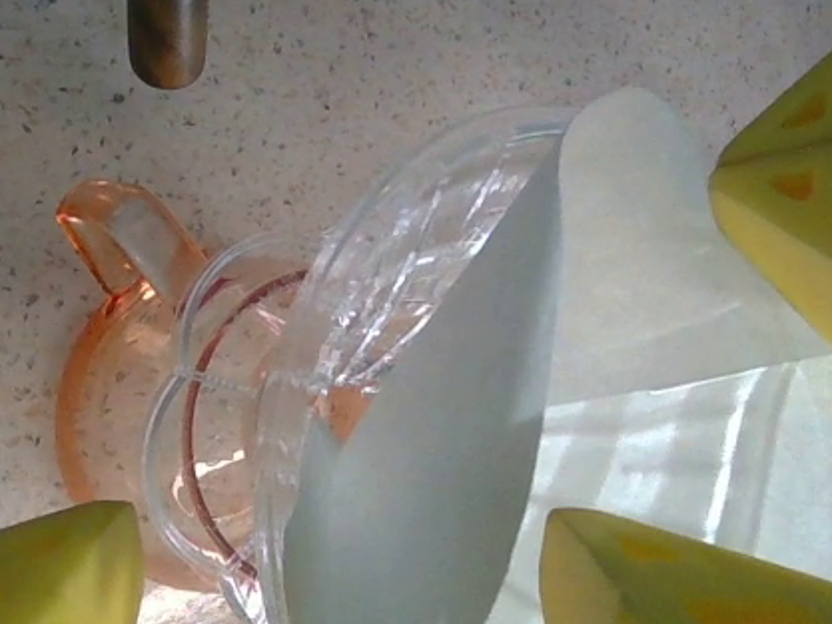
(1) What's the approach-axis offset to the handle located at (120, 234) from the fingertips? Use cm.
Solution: Looks like 9.3 cm.
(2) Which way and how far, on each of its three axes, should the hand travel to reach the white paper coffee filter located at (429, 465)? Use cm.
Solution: Should be 1.0 cm to the right, 1.1 cm up and 0.2 cm forward.
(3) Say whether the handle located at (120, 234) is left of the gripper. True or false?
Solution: true
